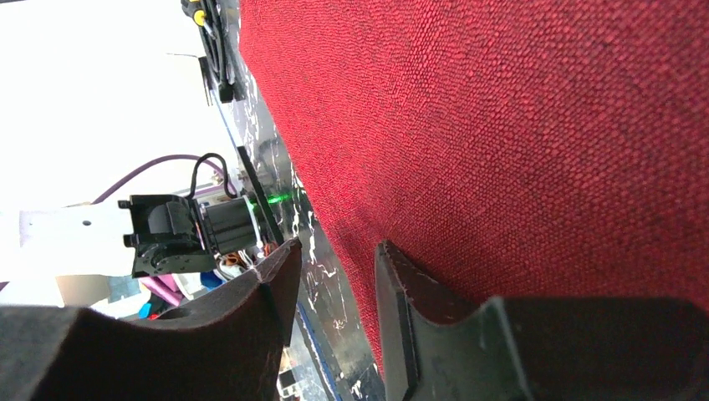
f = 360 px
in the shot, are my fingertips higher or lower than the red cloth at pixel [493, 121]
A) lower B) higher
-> A) lower
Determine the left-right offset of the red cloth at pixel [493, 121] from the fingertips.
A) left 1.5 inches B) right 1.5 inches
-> B) right 1.5 inches
